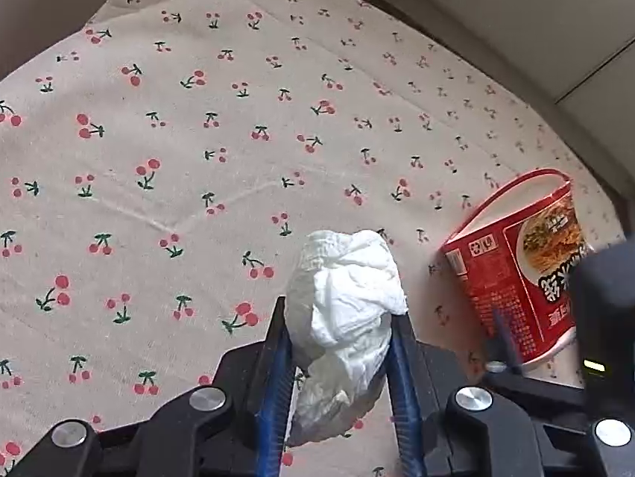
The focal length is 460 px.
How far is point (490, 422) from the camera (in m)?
0.07
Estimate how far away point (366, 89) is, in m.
0.34
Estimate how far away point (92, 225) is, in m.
0.19
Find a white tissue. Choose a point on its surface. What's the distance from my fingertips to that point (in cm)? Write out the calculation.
Where the fingertips would meet: at (339, 320), depth ≈ 13.1 cm
White tissue: at (343, 293), depth ≈ 10.3 cm
Ahead = object depth − fingertip depth = 10.3 − 13.1 = -2.8 cm
Right of the fingertips ≈ 0.1 cm
Down from the fingertips ≈ -1.4 cm
Straight-line distance = √(ahead² + right² + down²) = √((-2.8)² + 0.1² + (-1.4)²) = 3.1 cm
